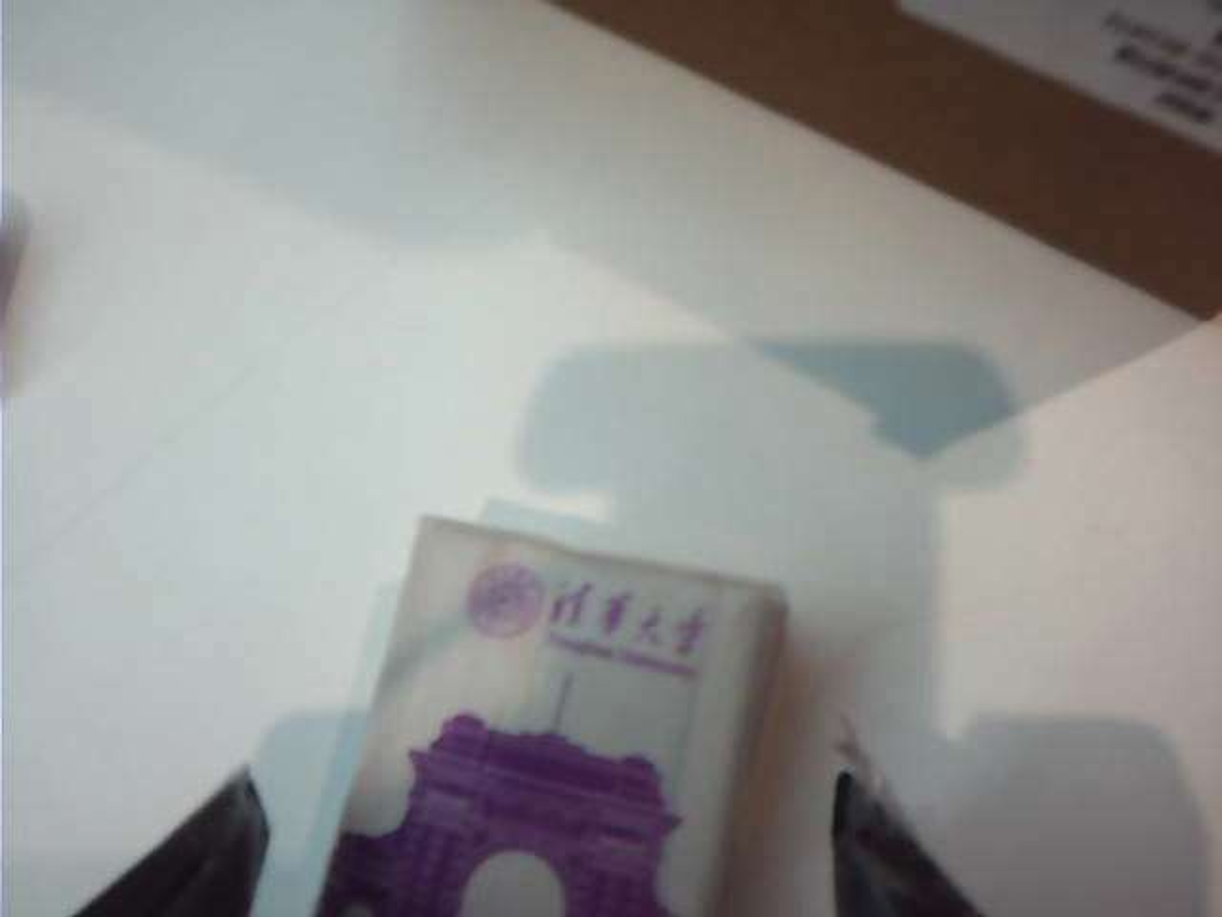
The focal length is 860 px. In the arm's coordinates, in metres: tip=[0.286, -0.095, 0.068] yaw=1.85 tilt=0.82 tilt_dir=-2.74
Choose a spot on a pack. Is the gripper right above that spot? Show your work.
Pack: at (573, 747)
Going straight down, the gripper lands at: (563, 800)
Offset right in the picture ≈ 0.001 m
Offset up in the picture ≈ 0.006 m
Picture right, in the arm's axes = (cos(yaw), sin(yaw)) = (cos(1.85), sin(1.85)) = (-0.276, 0.961)
Picture up, in the arm's axes = (-sin(yaw), cos(yaw)) = (-0.961, -0.276)
Move = offset right × picture right + offset up × picture up = 0.001 × (-0.276, 0.961) + 0.006 × (-0.961, -0.276) = (-0.006, -0.001) m
New position = tip + move = (0.286, -0.095) + (-0.006, -0.001) = (0.280, -0.096) m
Distance to move = √((-0.006)² + (-0.001)²) = 0.006 m
Lined up (within 0.02 m)? 0.006 < 0.02, so yes
